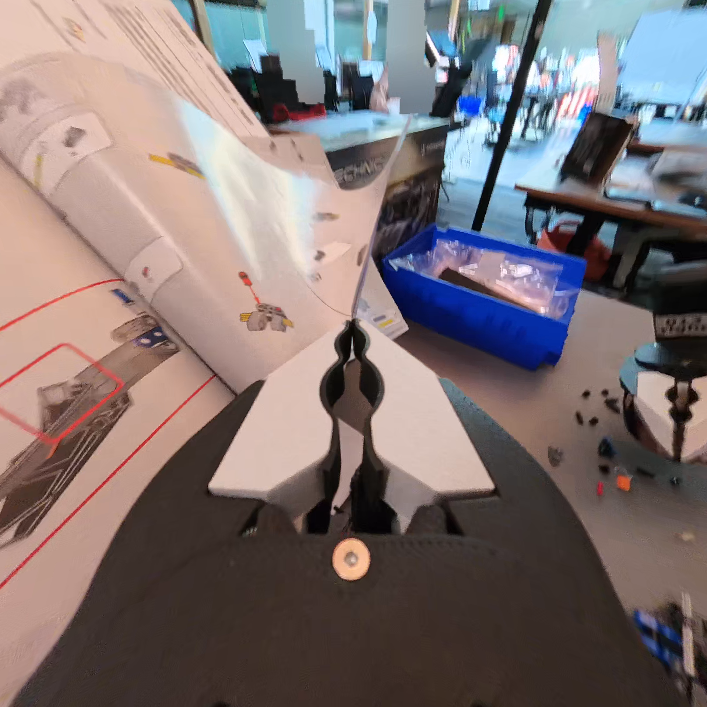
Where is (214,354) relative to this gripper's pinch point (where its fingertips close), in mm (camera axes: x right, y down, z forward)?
(-73, 16, 3)

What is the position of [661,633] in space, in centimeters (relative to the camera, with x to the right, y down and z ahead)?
(24.3, 22.1, 23.4)

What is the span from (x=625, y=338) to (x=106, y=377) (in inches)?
27.47

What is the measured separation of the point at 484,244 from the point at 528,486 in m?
0.61

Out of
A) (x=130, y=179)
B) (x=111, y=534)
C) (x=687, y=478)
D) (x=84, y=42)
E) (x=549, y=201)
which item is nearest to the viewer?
(x=111, y=534)

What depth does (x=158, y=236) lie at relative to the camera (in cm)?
14.8

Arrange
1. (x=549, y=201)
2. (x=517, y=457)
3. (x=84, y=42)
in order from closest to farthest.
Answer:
(x=517, y=457) < (x=84, y=42) < (x=549, y=201)

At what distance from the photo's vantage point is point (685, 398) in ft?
0.88

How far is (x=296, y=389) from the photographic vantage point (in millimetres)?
91

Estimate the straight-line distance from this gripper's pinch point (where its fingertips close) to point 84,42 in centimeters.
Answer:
25.7

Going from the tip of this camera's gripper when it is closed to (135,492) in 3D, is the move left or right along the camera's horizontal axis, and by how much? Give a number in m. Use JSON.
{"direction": "left", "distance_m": 0.084}

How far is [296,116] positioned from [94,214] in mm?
3113

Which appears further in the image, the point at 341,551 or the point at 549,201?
the point at 549,201

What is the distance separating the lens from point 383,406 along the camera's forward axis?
85 mm

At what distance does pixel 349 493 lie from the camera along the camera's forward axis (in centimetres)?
31.9

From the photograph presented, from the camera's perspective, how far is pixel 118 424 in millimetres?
117

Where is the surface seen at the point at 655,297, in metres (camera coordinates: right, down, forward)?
(0.297, -0.055, 0.292)

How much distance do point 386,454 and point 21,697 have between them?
6.5 cm

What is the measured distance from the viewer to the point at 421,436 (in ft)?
0.25

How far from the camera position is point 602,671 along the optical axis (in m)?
0.04

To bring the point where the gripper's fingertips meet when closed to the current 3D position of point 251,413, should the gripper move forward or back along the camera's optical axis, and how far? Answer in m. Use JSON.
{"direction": "back", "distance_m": 0.069}

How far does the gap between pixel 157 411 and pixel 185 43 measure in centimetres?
31.3

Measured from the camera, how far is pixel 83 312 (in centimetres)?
12.4

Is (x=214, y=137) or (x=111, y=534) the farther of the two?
(x=214, y=137)

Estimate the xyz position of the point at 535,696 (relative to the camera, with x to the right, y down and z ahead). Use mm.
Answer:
(23, 43, 37)

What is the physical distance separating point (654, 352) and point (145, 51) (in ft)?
1.73
